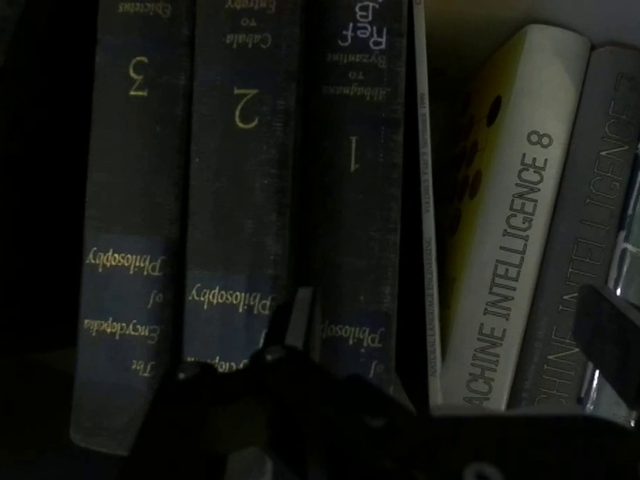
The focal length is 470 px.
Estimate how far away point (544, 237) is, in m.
0.265
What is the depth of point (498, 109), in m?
0.283
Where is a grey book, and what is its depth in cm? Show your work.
Location: (587, 206)
Edge pixels: (551, 222), (616, 237)
Span in pixels = √((616 - 551)² + (237 - 222)²) = 67 px
True span ≈ 3.7 cm
Distance = focal length · true span / span in pixels = 470 · 3.7 / 67 = 26.0 cm
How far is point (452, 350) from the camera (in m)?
0.266
